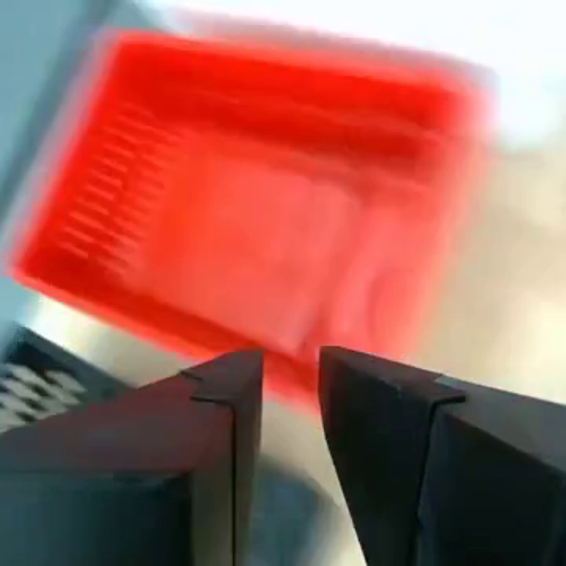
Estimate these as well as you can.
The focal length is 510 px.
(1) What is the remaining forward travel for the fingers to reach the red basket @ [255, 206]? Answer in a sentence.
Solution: Only counting the approach direction, the red basket @ [255, 206] is forward of the fingertip plane by 344 mm.
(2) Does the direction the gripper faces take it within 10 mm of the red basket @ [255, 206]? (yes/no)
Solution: no
